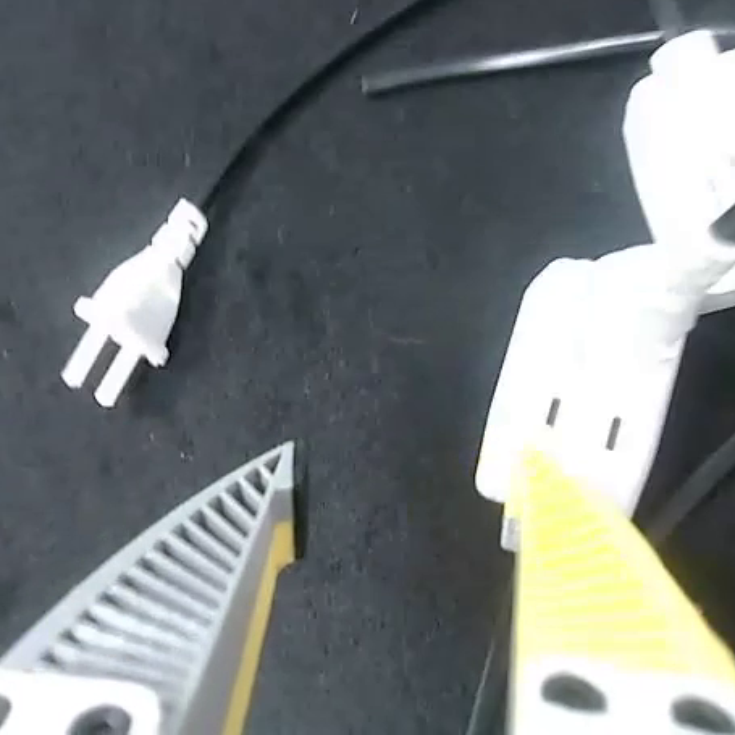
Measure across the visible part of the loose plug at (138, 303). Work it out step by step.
Actual size ≈ 2.0 cm
Endpoints: (110, 274), (169, 335)
Size in the image = √((169 - 110)² + (335 - 274)²) = 85 px
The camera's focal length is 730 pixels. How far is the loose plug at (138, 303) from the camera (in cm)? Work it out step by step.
Depth = focal length × actual size / size in the image = 730 × 2.0 / 85 = 17.2 cm
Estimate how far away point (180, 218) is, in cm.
18.1
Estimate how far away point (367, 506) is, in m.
0.16
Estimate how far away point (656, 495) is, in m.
0.15
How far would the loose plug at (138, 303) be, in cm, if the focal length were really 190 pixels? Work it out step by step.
Depth = focal length × actual size / size in the image = 190 × 2.0 / 85 = 4.5 cm
